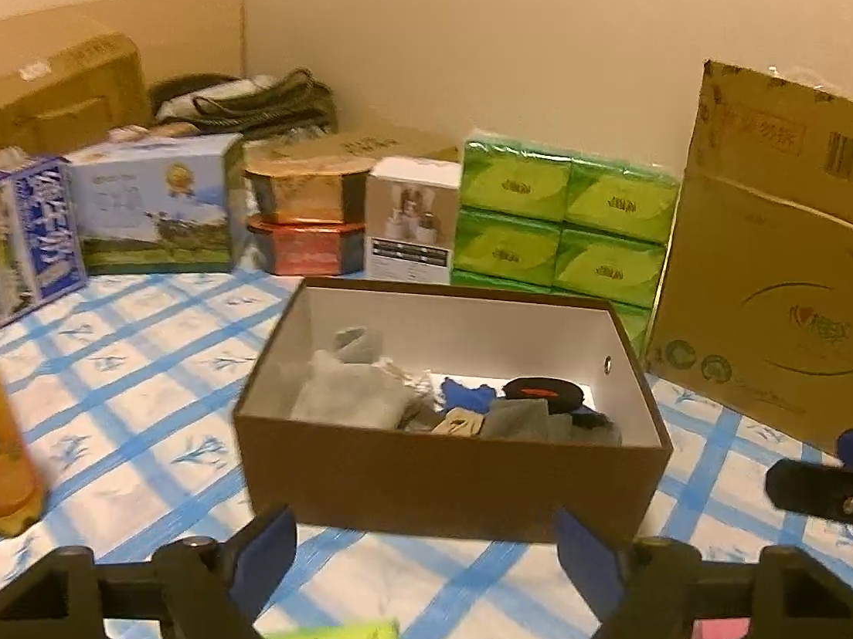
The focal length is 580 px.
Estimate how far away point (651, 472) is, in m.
0.425
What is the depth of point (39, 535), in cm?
43.1
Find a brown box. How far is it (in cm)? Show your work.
Pixel: (358, 478)
Edges: (242, 396), (665, 428)
Size in pixels = √((665 − 242)² + (428 − 396)²) = 424 px
Actual size ≈ 34.7 cm
Distance from the camera = focal length × actual size ÷ size in pixels = 580 × 34.7 ÷ 424 = 47.5 cm
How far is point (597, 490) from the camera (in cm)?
43.8
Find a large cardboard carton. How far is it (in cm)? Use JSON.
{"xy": [844, 280], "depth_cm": 49.1}
